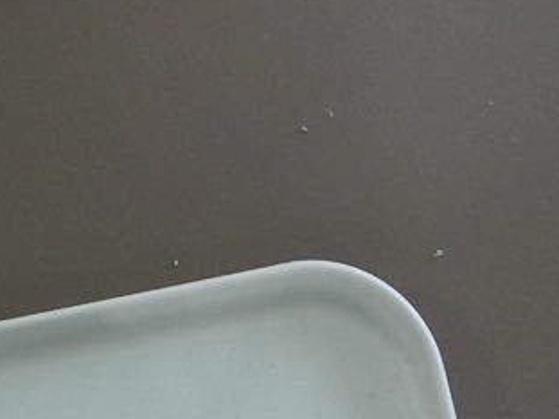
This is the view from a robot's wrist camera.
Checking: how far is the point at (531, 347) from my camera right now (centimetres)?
24.6 cm
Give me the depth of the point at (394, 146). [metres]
0.254 m
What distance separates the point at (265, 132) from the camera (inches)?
10.0 in
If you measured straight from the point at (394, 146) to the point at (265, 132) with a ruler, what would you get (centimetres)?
3.9 cm
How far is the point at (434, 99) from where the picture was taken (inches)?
10.1 in
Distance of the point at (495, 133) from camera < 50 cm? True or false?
true
